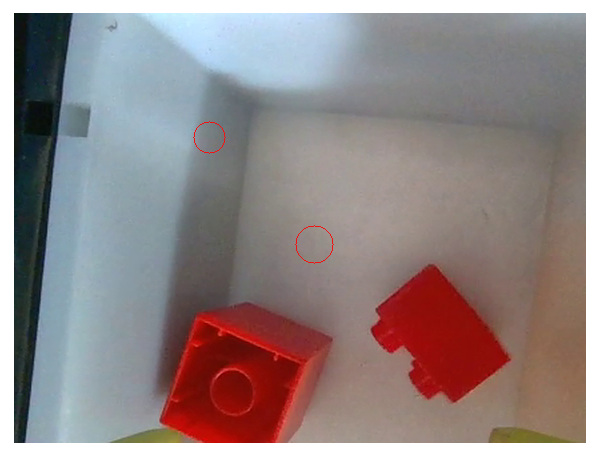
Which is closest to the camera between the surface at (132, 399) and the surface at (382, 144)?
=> The surface at (132, 399).
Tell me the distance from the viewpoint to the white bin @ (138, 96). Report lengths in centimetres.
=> 11.9 cm.
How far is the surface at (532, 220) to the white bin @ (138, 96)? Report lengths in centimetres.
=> 11.6 cm.
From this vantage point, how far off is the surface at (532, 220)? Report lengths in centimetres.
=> 15.7 cm.
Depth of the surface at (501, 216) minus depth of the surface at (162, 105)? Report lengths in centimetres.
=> 3.1 cm.
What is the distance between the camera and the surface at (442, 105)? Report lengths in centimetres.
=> 14.6 cm.
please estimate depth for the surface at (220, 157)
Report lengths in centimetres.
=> 16.2 cm.
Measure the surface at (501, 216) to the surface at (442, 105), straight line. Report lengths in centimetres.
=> 4.1 cm.
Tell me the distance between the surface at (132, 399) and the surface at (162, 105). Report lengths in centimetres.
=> 7.3 cm.
